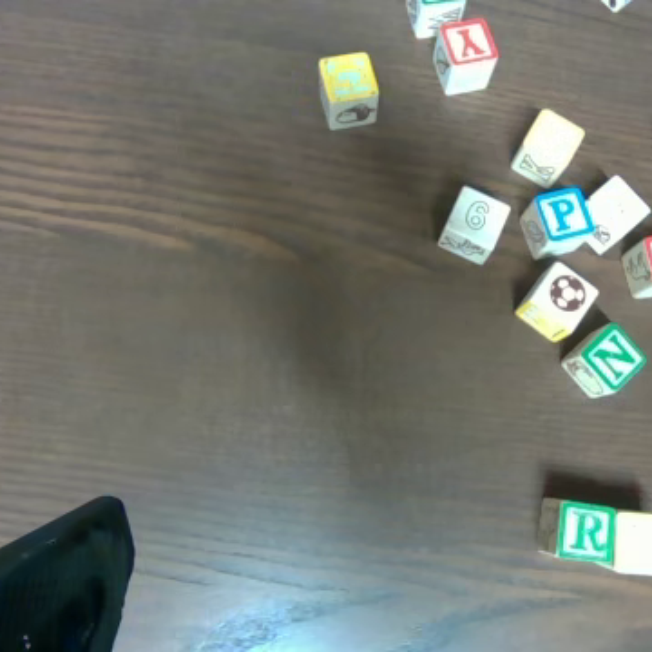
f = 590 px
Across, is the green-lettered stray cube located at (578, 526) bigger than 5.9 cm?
no
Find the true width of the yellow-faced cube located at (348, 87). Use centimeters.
3.4 cm
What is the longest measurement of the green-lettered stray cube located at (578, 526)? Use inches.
1.5 in
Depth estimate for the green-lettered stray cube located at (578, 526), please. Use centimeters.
29.9 cm
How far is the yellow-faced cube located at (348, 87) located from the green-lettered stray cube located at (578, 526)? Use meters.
0.272 m
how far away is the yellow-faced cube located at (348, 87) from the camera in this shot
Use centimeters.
34.0 cm
